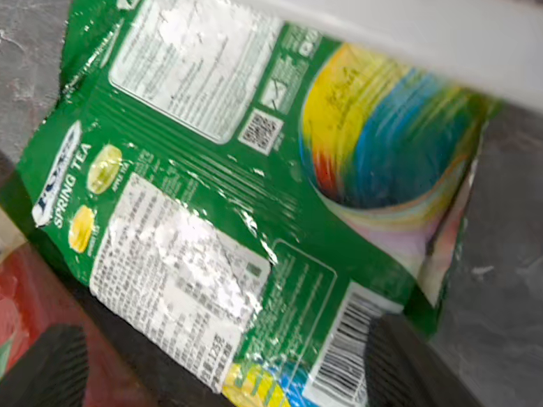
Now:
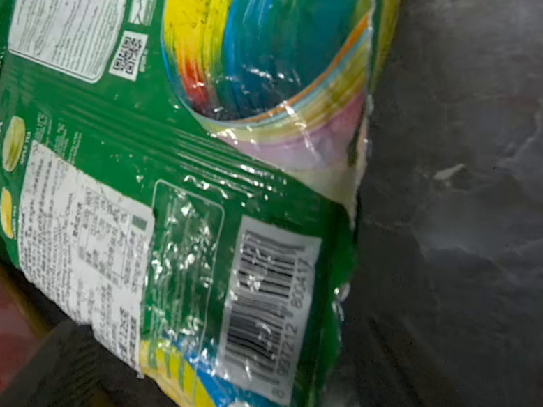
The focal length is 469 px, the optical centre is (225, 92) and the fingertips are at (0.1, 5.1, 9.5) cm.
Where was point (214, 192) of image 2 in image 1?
[329, 258]
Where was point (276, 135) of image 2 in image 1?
[386, 227]
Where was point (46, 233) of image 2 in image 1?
[138, 258]
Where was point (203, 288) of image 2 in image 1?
[306, 330]
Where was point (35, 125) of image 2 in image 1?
[137, 159]
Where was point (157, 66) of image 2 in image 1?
[291, 150]
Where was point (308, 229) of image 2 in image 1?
[400, 300]
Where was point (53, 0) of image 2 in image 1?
[168, 53]
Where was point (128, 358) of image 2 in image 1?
[209, 376]
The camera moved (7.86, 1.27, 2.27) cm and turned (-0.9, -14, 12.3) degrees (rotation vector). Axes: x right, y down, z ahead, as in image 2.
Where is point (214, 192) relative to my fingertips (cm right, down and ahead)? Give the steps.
In image 1: (329, 258)
Lens distortion: small
With the camera's turn undone = (329, 258) rotated by (0.9, 14, -12.3) degrees = (494, 225)
Parallax in x = 494 − 214 = 280 px
Pixels from centre = 494 − 225 = 269 px
Depth = (focal length × move right − pixels from centre × move ahead) / parallax = (469 × 7.86 − 269 × 2.27) / 280 = (3686.34 − 610.63) / 280 = 3075.71 / 280 = 11.0 cm
Right of the camera ≈ -0.2 cm
Down from the camera ≈ 2.2 cm
From the fingertips = (right, down, depth) − fingertips = (-0.2, 2.2, 11.0) − (0.1, 5.1, 9.5) = (-0.3, -2.9, 1.5) cm
Between the fingers? no
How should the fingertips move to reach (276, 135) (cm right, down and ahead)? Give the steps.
In image 1: (386, 227)
Lens distortion: small
With the camera's turn undone = (386, 227) rotated by (0.9, 14, -12.3) degrees = (556, 181)
Parallax in x = 556 − 276 = 280 px
Pixels from centre = 556 − 225 = 331 px
Depth = (focal length × move right − pixels from centre × move ahead) / parallax = (469 × 7.86 − 331 × 2.27) / 280 = (3686.34 − 751.37) / 280 = 2934.97 / 280 = 10.5 cm
Right of the camera = (x − centre x) × depth / focal length = (276 − 225) × 10.5 / 469 = 1.1 cm
Down from the camera = (y − centre y) × depth / focal length = (135 − 92) × 10.5 / 469 = 1.0 cm
From the fingertips = (right, down, depth) − fingertips = (1.1, 1.0, 10.5) − (0.1, 5.1, 9.5) = (1.0, -4.1, 1.0) cm
Between the fingers? no
